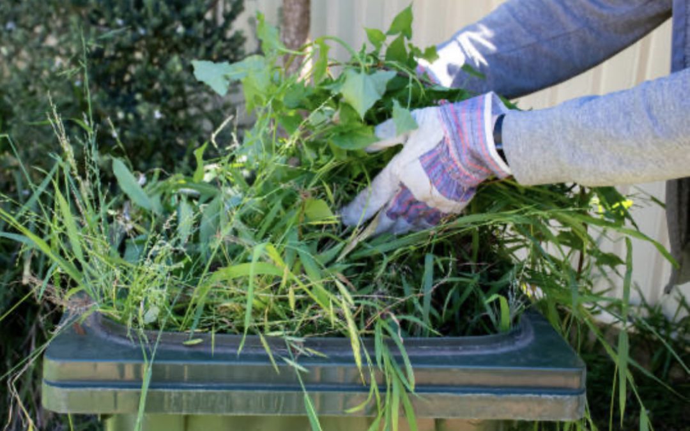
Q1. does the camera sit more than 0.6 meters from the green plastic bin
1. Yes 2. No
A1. 1

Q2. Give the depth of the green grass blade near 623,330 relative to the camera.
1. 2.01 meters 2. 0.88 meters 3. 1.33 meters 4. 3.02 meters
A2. 3

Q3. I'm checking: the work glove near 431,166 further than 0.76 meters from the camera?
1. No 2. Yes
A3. 2

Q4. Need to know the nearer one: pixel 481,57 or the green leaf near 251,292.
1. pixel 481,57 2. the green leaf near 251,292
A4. 2

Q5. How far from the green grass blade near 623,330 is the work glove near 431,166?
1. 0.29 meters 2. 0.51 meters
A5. 1

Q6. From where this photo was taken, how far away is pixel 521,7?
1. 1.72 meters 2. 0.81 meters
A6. 1

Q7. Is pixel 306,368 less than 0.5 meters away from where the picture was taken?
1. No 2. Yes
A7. 1

